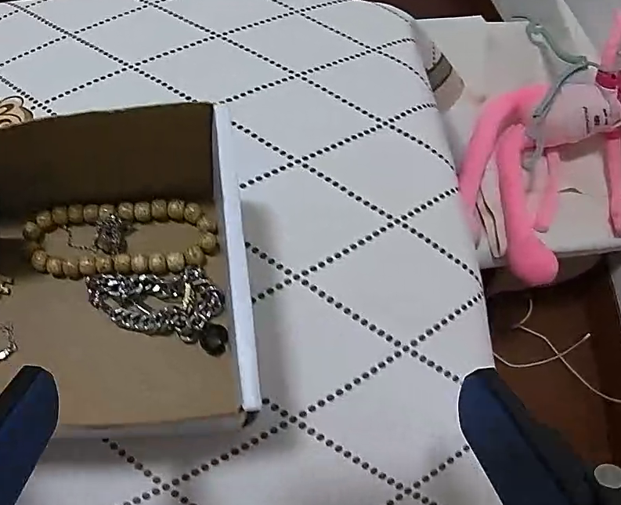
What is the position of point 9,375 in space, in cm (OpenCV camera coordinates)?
(-13.7, 5.9, 18.8)

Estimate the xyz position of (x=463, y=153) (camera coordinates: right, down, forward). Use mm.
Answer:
(201, -127, 602)

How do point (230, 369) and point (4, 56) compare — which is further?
point (4, 56)

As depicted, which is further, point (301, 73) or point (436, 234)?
point (301, 73)

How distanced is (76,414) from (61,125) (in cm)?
12.6

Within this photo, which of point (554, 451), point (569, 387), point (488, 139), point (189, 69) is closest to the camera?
point (554, 451)

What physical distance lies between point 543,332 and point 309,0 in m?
0.636

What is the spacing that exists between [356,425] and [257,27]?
258mm

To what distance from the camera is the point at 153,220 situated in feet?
0.759

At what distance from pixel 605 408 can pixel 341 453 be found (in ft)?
2.327

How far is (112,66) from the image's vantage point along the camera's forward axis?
275mm

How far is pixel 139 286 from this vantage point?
213 mm

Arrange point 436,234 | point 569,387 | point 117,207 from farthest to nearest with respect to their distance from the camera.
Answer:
1. point 569,387
2. point 436,234
3. point 117,207

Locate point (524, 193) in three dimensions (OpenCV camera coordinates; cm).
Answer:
(26.8, -7.1, 56.0)

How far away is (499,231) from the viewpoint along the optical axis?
21.66 inches

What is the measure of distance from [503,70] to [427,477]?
26.31 inches

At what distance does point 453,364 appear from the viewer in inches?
8.89

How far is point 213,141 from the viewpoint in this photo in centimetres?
19.2

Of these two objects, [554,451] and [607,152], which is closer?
[554,451]

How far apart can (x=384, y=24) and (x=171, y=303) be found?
252 millimetres

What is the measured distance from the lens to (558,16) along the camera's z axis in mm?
660

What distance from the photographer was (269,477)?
0.631ft

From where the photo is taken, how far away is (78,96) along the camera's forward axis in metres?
0.261
